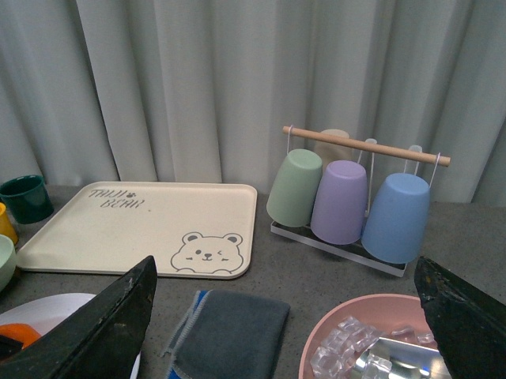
* **end effector line-up move for the pink bowl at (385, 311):** Right by 130 millimeters, then down by 202 millimeters
* **in-plane offset from the gripper's centerline to the grey cloth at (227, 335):** Left by 40 millimeters, then down by 270 millimeters
* **the grey cloth along-axis distance ahead of gripper:** 166 millimeters
* **distance, fingertips to the cup rack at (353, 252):** 440 millimeters
* **remaining gripper advance to the pink bowl:** 147 millimeters
